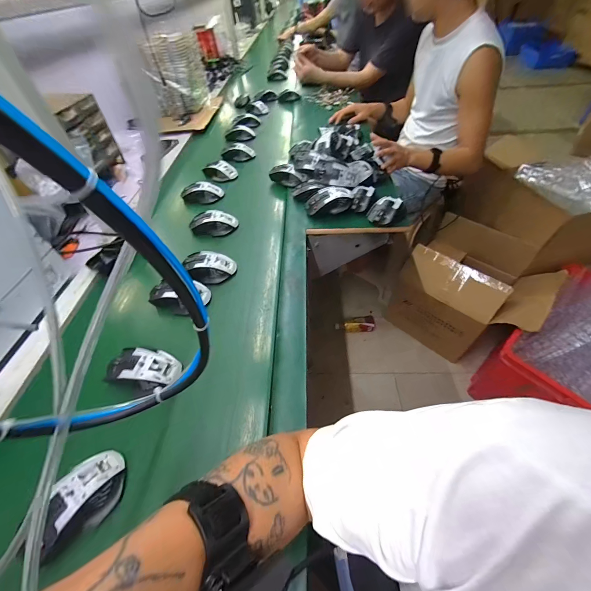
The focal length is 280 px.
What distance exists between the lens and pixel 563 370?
0.877 metres

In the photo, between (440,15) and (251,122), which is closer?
(440,15)

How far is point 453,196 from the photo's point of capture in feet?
4.146

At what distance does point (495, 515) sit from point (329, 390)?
1.084 m

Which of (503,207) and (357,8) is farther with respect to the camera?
(357,8)

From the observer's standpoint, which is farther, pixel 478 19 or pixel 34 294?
pixel 478 19

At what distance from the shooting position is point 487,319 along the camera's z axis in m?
0.973

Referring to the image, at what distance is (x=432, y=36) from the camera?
844 millimetres

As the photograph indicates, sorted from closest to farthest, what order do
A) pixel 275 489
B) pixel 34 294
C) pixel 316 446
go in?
pixel 275 489, pixel 316 446, pixel 34 294

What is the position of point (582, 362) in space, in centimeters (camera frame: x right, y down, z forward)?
(88.7, 20.6, 85.7)

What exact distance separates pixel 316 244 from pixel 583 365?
91.6 centimetres

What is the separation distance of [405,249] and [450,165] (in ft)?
1.558

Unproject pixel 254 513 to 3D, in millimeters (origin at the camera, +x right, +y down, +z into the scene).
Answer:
(-31, 166, 211)

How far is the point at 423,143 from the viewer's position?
38.94 inches

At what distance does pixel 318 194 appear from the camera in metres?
0.680

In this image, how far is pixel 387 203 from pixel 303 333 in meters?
0.384

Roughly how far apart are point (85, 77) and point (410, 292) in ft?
4.929

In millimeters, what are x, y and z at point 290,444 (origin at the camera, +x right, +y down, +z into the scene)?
(-5, 147, 274)

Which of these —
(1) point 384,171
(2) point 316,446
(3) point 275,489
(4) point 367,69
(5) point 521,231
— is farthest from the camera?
(4) point 367,69

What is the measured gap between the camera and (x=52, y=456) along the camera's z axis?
20.5cm

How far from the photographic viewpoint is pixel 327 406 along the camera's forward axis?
1.140 meters

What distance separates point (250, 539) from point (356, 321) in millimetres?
1168

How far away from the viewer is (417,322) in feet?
3.956
